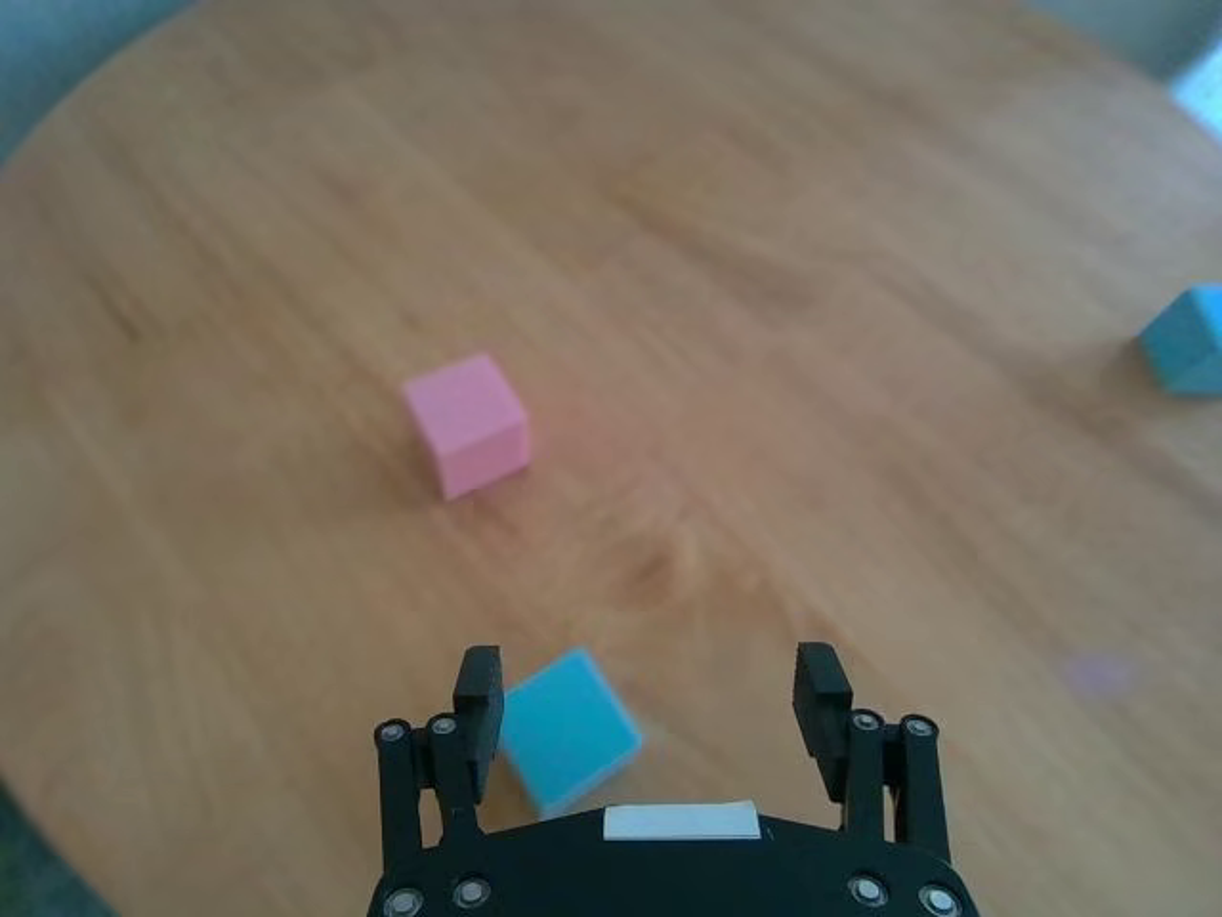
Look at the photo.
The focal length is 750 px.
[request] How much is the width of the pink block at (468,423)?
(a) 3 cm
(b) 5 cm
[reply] a
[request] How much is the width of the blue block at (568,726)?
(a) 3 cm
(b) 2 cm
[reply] a
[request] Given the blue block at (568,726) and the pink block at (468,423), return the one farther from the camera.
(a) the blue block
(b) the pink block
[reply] b
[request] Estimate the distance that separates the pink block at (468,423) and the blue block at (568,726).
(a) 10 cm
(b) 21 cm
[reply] a
